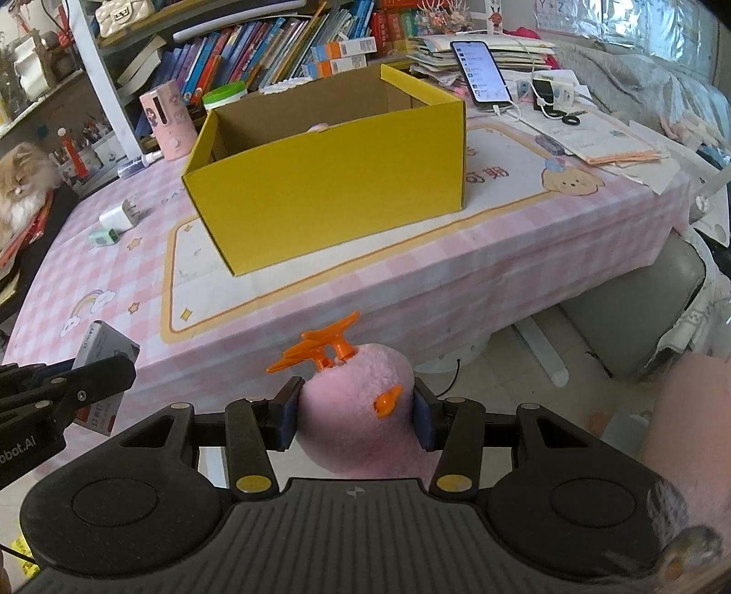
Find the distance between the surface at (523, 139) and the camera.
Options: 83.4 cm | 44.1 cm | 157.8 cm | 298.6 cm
44.1 cm
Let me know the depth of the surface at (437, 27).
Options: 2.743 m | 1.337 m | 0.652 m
0.652 m
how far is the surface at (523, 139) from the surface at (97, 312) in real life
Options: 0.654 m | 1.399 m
0.654 m
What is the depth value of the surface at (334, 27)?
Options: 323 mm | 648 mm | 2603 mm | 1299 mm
648 mm
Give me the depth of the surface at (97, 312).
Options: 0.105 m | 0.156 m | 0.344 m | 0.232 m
0.344 m
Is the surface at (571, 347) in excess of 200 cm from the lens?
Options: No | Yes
No
